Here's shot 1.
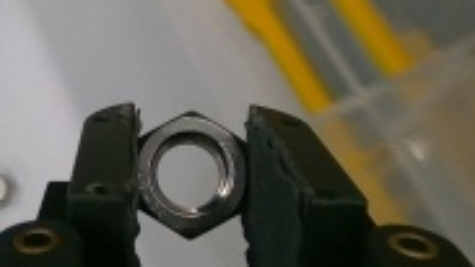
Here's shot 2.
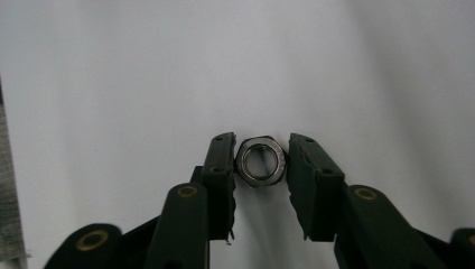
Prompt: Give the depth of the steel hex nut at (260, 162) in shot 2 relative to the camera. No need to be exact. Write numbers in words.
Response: Ten centimetres.

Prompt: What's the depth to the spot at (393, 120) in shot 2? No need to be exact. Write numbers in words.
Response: Eleven centimetres.

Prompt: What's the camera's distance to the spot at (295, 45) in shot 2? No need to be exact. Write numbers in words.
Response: Twelve centimetres.

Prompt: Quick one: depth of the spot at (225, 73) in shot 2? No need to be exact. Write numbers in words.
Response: Twelve centimetres.

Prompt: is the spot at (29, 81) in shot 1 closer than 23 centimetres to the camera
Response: No.

